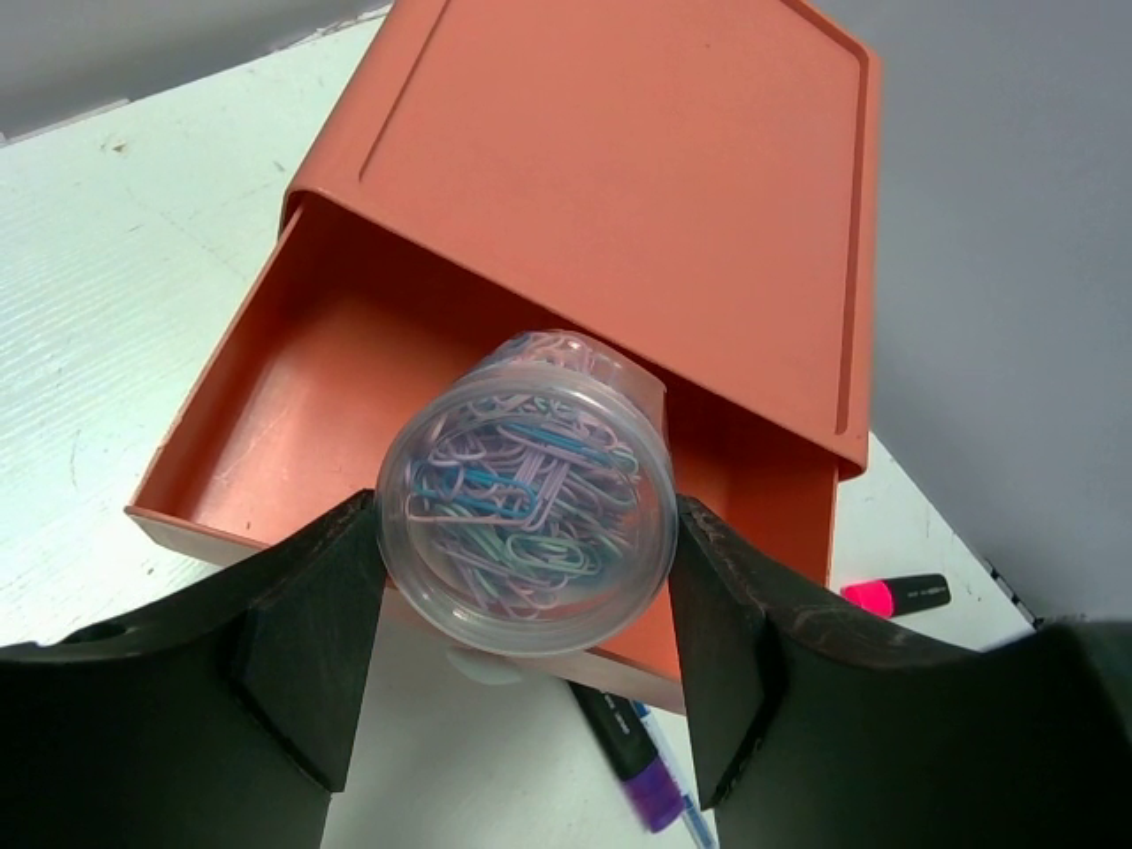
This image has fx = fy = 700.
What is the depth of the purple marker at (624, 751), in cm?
38.0
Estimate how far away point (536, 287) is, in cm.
18.5
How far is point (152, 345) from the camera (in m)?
0.346
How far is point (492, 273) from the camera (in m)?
0.180
